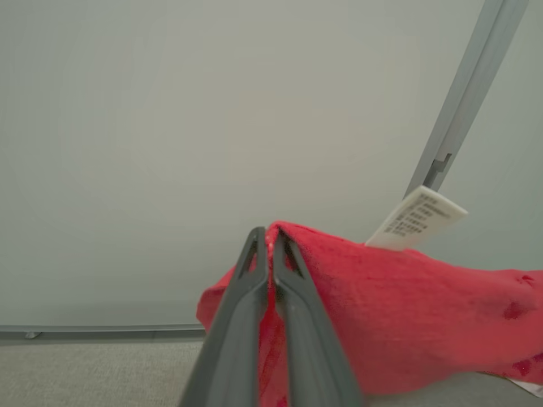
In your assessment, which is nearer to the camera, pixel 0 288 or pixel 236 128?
pixel 236 128

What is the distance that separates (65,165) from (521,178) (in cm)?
75.1

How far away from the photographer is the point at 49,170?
0.367 meters

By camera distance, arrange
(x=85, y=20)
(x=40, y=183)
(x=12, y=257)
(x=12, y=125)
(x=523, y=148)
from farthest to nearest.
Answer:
(x=523, y=148)
(x=12, y=257)
(x=40, y=183)
(x=12, y=125)
(x=85, y=20)

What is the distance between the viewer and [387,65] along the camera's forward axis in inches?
14.22

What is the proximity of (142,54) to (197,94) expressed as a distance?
0.072 m

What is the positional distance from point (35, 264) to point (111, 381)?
0.348m

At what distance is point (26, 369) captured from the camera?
0.205m

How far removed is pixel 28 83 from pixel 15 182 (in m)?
0.140

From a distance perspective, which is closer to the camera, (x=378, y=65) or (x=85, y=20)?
(x=85, y=20)

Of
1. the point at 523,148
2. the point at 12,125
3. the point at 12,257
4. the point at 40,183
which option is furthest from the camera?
the point at 523,148

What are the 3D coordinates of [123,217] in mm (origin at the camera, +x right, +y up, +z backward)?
(-223, -21, -417)

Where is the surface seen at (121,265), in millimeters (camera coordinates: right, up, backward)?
(-253, -105, -463)

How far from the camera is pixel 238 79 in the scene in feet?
1.124

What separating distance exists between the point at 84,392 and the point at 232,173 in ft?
0.959

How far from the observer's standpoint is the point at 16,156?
0.353 metres

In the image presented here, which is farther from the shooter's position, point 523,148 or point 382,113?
point 523,148

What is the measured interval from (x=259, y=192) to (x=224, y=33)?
211mm

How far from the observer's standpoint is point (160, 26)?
30.6 centimetres

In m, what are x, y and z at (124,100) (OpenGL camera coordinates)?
(-0.177, 0.125, -0.337)

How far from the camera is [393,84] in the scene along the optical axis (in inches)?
14.78

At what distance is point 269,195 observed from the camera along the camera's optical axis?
0.433m

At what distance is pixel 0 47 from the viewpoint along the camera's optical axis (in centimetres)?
29.5
